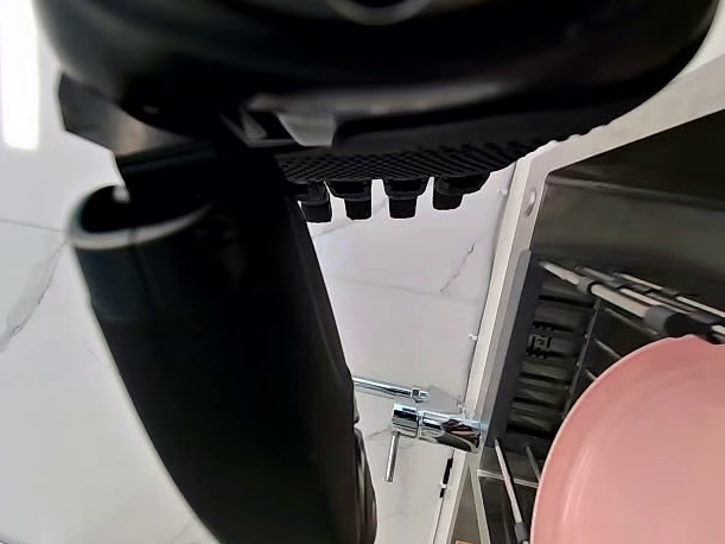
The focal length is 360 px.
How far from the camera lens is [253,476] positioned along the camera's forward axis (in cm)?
6.0

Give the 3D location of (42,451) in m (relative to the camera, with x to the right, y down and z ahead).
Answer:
(-0.646, 0.363, 0.726)

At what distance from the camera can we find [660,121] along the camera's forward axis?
0.163 m

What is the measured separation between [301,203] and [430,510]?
1.950 ft

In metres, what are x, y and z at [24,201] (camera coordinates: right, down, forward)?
(-0.576, -0.120, 0.626)

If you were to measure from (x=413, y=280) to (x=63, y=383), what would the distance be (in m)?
0.684

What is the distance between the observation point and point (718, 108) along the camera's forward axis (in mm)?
127

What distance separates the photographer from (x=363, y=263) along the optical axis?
513 millimetres

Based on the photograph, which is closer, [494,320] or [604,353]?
[604,353]

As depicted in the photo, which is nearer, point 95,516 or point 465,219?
point 465,219

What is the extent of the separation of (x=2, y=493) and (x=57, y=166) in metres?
0.743

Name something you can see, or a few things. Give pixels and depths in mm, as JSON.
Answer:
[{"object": "plate", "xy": [648, 465], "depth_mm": 185}]

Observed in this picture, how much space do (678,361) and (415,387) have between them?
0.401 metres

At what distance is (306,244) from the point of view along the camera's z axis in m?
0.062

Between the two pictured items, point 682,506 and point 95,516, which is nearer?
point 682,506

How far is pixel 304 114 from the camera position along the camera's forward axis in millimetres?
53

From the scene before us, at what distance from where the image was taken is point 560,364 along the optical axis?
1.061 feet

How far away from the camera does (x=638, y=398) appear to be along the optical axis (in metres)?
0.185
